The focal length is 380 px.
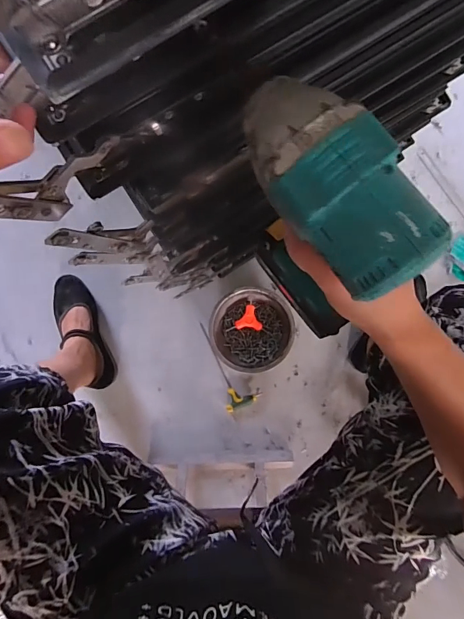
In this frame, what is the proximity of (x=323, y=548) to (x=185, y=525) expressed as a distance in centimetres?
18.5

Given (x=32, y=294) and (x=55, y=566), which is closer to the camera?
(x=55, y=566)

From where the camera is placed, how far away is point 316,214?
7.10 inches

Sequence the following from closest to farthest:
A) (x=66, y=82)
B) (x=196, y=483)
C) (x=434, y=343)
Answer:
1. (x=66, y=82)
2. (x=434, y=343)
3. (x=196, y=483)

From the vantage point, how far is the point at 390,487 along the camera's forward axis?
391 mm

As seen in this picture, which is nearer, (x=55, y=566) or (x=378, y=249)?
(x=378, y=249)

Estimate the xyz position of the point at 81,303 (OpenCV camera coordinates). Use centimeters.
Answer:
(-32.2, -1.4, 82.7)

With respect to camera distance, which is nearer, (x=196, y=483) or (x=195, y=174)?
(x=195, y=174)

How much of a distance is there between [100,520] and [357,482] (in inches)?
11.50

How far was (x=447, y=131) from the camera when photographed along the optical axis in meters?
0.917

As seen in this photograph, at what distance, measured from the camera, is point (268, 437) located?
874 millimetres

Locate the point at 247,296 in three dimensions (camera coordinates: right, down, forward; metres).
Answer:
(0.034, -0.029, 0.853)

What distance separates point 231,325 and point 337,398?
0.297m

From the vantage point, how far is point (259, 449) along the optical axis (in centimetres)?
85.6

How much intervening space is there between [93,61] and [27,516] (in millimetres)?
409

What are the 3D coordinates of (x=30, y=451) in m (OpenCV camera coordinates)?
(-0.214, 0.150, 0.416)

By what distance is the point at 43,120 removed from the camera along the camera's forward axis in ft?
0.731

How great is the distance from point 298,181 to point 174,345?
73.8 cm

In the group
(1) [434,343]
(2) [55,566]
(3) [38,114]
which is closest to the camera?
(3) [38,114]

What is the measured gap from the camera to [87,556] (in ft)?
1.369

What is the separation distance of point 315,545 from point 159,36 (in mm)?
495

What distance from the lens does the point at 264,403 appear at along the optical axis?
88.3cm

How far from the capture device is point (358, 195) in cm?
17.2
